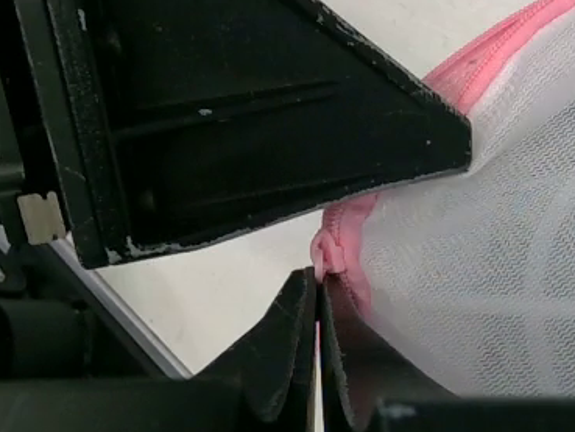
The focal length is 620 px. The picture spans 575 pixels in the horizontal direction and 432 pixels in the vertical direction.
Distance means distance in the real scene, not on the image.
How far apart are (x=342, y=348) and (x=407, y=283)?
0.06 m

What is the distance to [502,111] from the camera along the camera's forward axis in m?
0.15

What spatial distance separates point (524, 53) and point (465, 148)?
3.1 cm

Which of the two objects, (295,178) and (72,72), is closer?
(72,72)

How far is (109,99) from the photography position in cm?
11.2

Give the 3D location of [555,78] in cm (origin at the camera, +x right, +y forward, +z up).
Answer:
(6.7, 14.8, 3.4)

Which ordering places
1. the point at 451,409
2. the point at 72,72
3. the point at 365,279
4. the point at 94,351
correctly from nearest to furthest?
the point at 451,409 → the point at 72,72 → the point at 365,279 → the point at 94,351

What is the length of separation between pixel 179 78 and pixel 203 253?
265 mm

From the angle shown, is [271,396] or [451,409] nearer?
[451,409]

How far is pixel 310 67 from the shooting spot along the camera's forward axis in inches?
4.81

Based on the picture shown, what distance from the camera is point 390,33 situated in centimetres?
31.9

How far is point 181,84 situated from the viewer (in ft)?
0.38

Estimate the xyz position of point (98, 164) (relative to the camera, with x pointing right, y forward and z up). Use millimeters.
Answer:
(-32, 107, 9)

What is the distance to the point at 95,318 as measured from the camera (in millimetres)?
402

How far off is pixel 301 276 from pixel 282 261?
196 mm

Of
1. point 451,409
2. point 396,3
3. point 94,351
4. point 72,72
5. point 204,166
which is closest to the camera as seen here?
point 451,409

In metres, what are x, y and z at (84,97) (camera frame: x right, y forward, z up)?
(-0.034, 0.104, 0.020)

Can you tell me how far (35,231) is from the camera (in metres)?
0.11

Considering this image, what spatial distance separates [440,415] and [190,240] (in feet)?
0.29

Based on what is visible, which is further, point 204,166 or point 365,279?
point 365,279

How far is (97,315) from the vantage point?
40.4 centimetres

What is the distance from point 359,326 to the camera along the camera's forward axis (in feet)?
0.36
